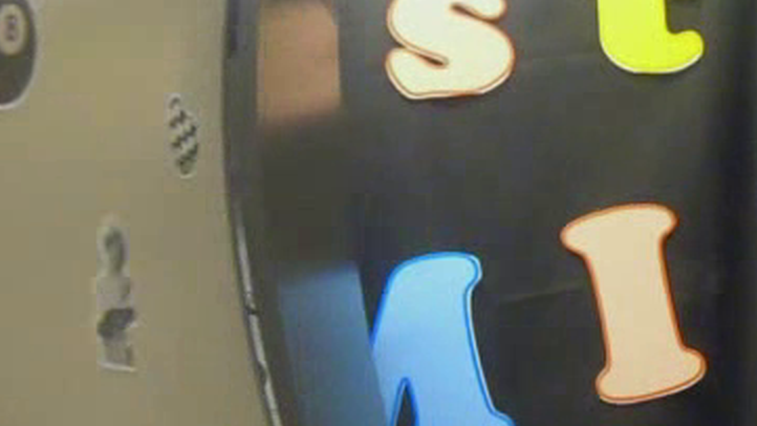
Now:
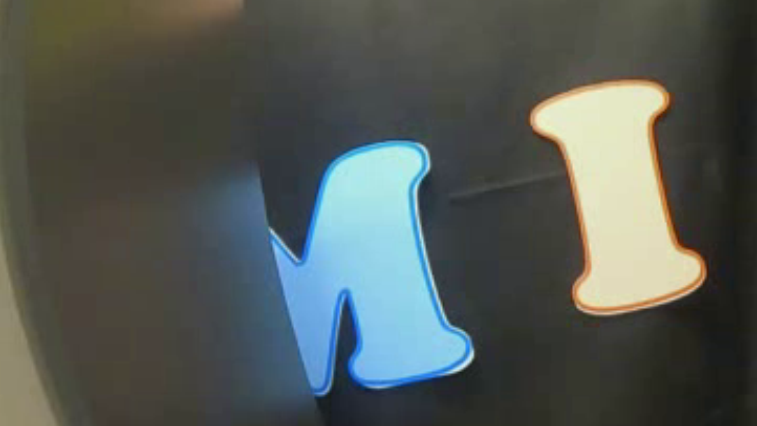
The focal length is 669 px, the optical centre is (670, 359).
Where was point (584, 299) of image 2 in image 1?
[606, 390]
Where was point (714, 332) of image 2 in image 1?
[711, 417]
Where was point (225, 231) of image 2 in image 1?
[347, 329]
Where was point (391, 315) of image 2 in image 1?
[446, 401]
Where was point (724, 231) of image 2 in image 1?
[720, 333]
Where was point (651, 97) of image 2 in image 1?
[660, 219]
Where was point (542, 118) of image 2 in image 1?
[571, 236]
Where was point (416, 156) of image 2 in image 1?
[469, 266]
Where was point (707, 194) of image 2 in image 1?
[706, 301]
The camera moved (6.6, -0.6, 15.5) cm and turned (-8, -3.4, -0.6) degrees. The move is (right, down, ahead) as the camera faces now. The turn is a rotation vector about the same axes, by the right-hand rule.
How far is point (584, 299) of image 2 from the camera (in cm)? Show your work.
Match in image 1: (606, 390)
Lens distortion: too large to triangulate
Estimated depth ≈ 75.5 cm
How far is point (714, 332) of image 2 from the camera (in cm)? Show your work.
Match in image 1: (711, 417)
Lens distortion: too large to triangulate
Estimated depth ≈ 80.1 cm
